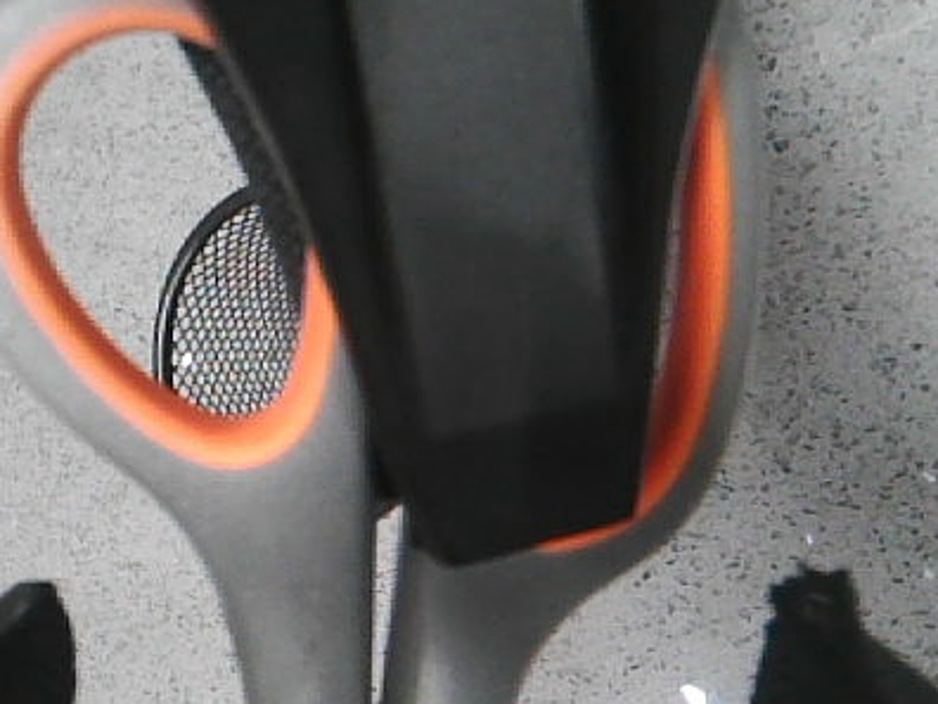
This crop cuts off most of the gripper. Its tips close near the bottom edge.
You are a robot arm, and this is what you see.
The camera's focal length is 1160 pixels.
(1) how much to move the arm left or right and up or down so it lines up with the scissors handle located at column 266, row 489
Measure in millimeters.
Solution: Left: 14 mm, up: 20 mm
